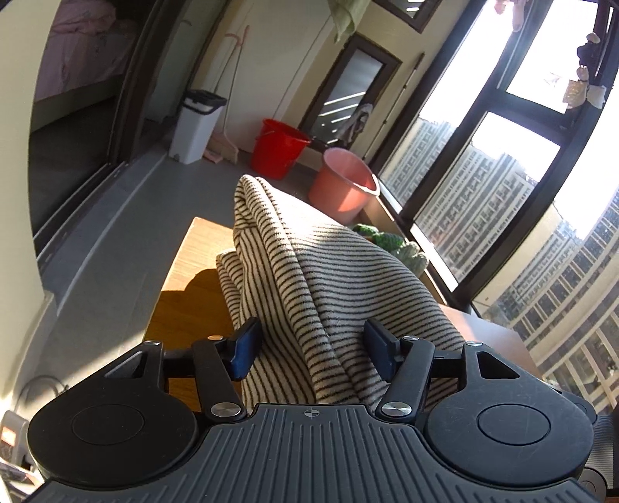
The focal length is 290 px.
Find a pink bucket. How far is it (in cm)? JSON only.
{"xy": [344, 184], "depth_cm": 165.9}
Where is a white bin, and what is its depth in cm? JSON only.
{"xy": [203, 107], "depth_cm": 128.4}
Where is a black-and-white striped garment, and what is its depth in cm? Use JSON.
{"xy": [300, 271], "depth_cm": 13.1}
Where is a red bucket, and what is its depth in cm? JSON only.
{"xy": [280, 144], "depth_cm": 170.5}
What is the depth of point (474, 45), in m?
1.413
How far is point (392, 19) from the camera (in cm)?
152.9
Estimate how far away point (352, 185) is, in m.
1.645
